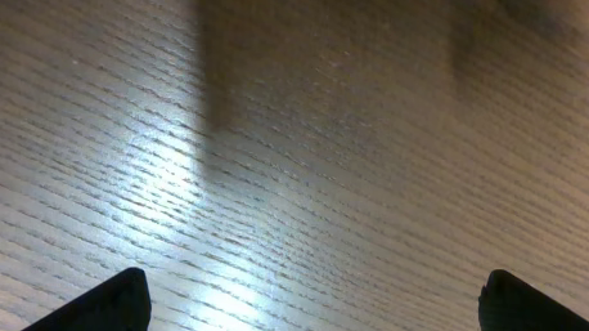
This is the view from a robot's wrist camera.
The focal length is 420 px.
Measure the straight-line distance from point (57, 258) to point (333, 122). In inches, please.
4.3 inches
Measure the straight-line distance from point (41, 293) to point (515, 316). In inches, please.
6.2 inches
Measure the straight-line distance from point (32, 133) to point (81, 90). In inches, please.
0.9 inches
